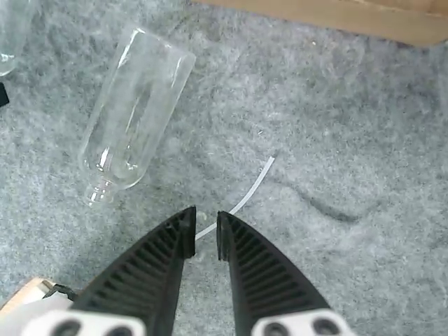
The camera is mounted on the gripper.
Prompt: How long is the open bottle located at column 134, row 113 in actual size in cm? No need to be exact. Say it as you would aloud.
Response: twelve centimetres

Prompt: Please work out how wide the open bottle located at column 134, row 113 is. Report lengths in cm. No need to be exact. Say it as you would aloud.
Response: five centimetres

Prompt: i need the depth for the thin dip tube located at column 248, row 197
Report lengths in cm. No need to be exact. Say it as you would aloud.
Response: twenty-one centimetres

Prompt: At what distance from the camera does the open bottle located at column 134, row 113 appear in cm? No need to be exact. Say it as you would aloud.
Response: twenty-one centimetres

